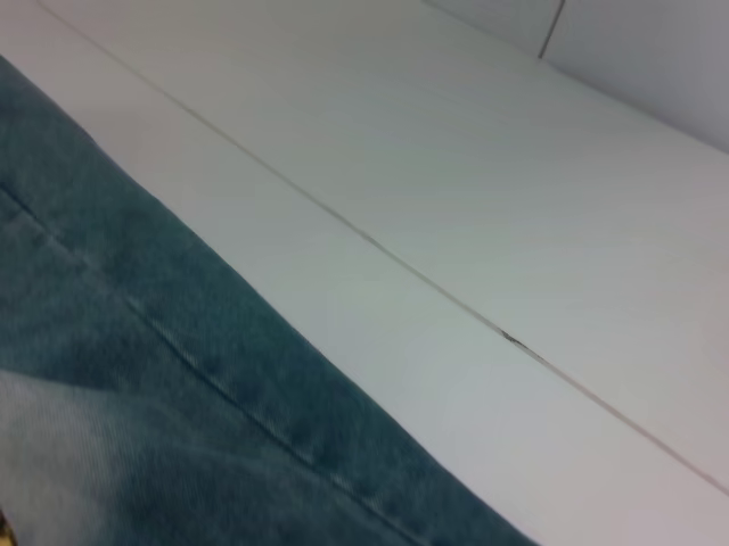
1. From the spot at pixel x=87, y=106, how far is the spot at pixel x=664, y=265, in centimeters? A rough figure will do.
43 cm.
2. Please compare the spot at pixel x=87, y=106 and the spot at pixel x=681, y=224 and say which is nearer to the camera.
The spot at pixel x=87, y=106.
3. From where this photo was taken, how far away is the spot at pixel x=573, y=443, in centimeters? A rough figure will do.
32 cm.
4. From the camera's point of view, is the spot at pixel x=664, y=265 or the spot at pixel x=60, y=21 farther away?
The spot at pixel x=60, y=21.
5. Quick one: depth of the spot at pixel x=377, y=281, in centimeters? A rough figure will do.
39 cm.
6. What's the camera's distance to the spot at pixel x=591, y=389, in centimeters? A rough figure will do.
36 cm.
